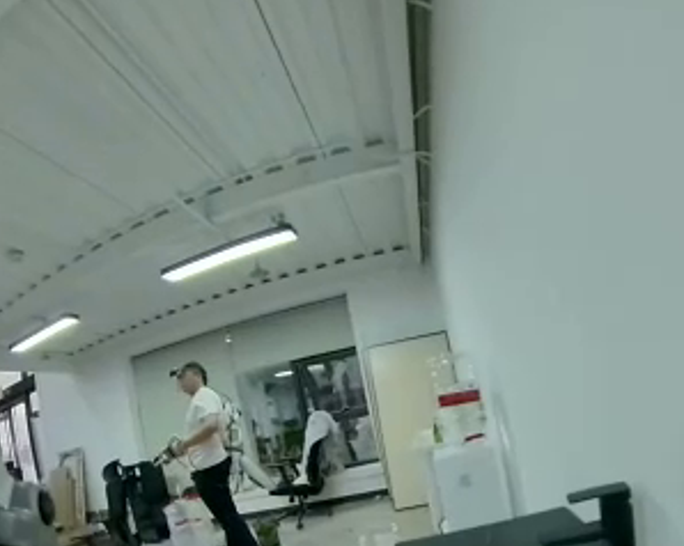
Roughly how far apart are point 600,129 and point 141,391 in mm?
5115

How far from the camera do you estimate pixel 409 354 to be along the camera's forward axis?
11.195 feet

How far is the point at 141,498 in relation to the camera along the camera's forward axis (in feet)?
11.70

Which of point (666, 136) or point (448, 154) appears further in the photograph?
point (448, 154)

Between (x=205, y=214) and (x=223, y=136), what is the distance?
1.995 ft

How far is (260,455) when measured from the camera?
142.02 inches

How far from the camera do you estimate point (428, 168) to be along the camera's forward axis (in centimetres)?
251.4

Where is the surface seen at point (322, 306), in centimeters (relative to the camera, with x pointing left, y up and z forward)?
(22.2, -36.1, 401.6)

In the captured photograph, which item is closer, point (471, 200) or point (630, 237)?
point (630, 237)

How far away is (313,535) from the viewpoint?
2573mm

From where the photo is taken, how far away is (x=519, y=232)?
79.5 centimetres

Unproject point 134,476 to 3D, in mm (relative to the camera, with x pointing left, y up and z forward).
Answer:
(2690, -2171, 3675)

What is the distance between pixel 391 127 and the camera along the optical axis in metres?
2.31

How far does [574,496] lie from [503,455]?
3.615 feet

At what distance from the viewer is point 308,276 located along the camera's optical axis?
3.99 metres

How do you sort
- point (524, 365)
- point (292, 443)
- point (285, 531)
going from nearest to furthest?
point (524, 365) < point (285, 531) < point (292, 443)

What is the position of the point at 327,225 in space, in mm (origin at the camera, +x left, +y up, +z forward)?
(136, 422, 3330)

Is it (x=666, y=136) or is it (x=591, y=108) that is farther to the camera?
(x=591, y=108)

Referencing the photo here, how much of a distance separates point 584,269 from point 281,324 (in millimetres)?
3782

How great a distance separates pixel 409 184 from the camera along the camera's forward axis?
258.5 centimetres

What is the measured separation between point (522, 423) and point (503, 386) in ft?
0.74

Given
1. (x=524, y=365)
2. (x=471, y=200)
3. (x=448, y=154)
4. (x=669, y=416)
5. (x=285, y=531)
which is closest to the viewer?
(x=669, y=416)

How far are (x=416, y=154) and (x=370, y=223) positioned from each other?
3.774ft
